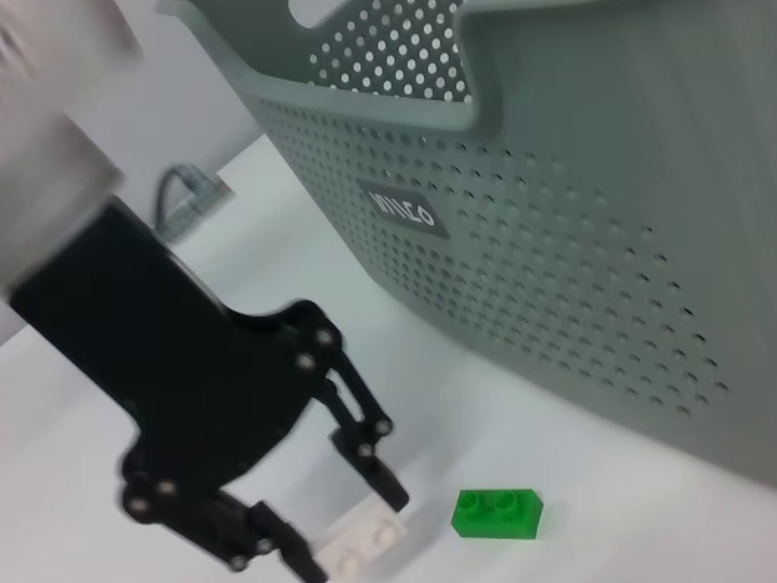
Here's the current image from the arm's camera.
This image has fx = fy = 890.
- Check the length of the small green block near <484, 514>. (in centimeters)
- 3.3 centimeters
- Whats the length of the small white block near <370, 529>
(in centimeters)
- 3.2 centimeters
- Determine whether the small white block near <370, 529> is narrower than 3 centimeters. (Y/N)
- Y
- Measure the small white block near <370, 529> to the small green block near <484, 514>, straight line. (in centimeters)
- 4.3 centimeters
